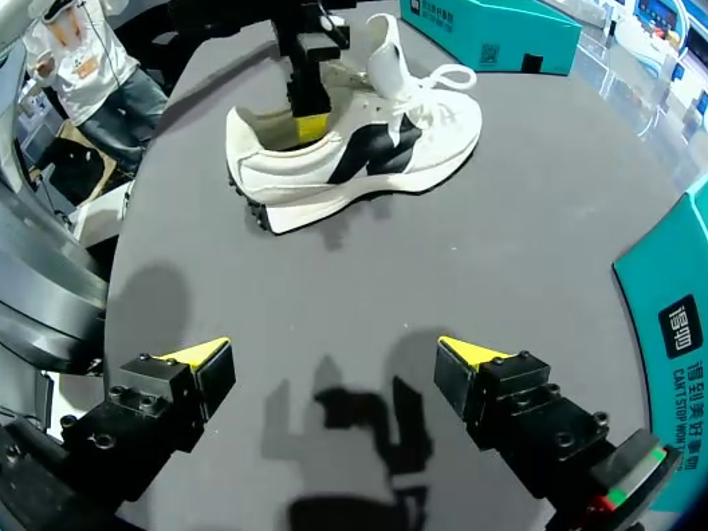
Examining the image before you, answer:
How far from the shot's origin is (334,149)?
22.3 cm

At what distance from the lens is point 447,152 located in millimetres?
267

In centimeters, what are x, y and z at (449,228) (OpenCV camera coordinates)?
(9.6, -3.6, 27.2)

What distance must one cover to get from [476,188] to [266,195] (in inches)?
8.80

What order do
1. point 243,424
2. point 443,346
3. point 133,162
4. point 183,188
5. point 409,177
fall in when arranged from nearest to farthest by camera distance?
1. point 443,346
2. point 243,424
3. point 409,177
4. point 183,188
5. point 133,162

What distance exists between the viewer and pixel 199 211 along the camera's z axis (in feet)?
1.020

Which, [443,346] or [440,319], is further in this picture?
[440,319]

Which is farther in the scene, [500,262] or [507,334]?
[500,262]

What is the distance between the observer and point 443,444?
19.1 cm

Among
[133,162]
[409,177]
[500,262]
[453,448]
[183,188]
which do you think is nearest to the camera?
[453,448]

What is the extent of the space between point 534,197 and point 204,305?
381mm

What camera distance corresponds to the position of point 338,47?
0.110m

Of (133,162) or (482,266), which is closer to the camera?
(482,266)

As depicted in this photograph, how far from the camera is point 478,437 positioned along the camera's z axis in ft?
0.249

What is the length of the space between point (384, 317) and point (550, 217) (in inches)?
8.71

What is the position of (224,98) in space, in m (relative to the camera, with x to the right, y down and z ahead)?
(-0.239, -0.309, 0.424)

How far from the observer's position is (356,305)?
0.249 meters

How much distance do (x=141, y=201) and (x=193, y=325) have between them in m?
0.236

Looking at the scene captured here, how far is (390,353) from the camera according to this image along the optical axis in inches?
8.99

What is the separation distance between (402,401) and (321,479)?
96mm

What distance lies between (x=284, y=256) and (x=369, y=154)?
0.416ft

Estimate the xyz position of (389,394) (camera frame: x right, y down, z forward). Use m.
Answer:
(0.030, 0.105, 0.213)

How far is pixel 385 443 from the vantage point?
196mm
